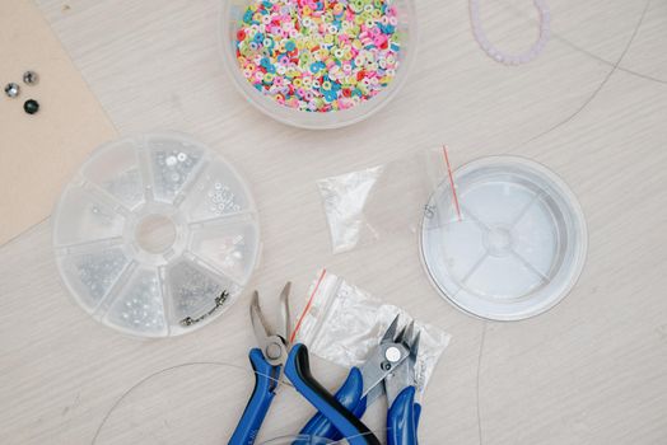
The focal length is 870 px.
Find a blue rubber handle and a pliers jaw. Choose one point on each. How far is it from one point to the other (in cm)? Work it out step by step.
Blue rubber handle: at (346, 401), depth ~ 42.9 cm
Pliers jaw: at (386, 359), depth ~ 43.0 cm
Offset across the image ~ 2.8 cm
Depth offset = 43.0 - 42.9 = 0.1 cm
Distance = sqrt(offset across the image**2 + depth offset**2) = sqrt(2.8**2 + 0.1**2) = 2.8 cm
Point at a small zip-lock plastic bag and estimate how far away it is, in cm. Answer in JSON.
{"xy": [359, 327], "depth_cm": 45.0}
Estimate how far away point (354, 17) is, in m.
0.459
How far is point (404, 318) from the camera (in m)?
0.449
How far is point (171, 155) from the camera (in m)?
0.451
